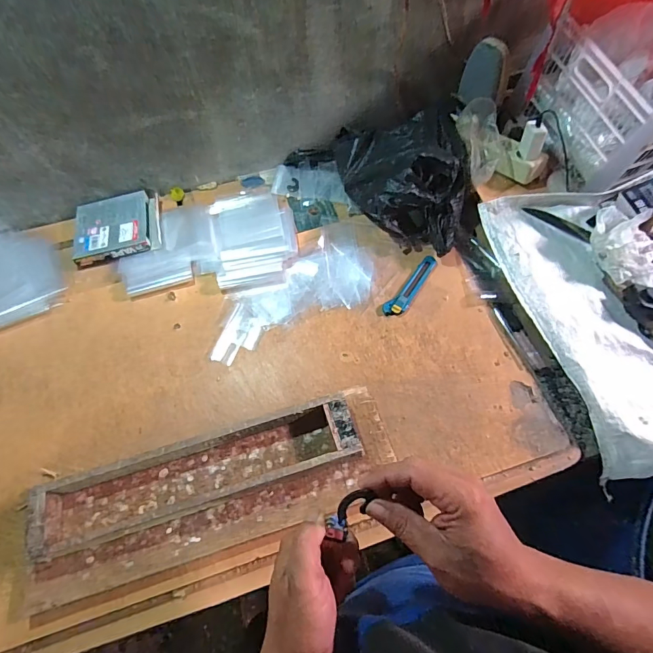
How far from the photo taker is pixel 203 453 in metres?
0.573

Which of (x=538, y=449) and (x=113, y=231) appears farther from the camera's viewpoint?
(x=113, y=231)

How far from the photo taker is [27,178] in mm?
719

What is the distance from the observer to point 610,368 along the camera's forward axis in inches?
23.07

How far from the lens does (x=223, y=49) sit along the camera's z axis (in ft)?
2.050

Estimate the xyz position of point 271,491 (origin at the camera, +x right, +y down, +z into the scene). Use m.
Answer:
(-0.075, 0.222, 0.544)

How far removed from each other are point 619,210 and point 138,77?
77.4 centimetres

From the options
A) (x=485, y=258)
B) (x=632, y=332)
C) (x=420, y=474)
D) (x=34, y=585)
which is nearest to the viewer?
(x=420, y=474)

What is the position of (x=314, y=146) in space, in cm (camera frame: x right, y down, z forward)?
(-2.4, -36.7, 82.5)

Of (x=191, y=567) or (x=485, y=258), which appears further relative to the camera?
(x=485, y=258)

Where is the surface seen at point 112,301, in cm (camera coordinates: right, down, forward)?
(-38.4, -4.6, 72.3)

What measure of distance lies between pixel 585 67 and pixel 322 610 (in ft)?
2.667

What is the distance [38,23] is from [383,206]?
0.547m

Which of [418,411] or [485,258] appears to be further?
[485,258]

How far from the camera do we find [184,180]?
2.719 feet

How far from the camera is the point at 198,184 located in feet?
2.767

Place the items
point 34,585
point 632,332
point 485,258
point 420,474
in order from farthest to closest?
point 485,258
point 632,332
point 34,585
point 420,474

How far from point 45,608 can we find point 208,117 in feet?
2.473

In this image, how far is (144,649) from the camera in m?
1.127

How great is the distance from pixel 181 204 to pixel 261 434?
0.523 m

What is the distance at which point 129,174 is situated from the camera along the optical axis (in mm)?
782

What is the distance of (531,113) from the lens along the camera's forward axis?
30.18 inches

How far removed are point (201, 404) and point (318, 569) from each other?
0.376 metres
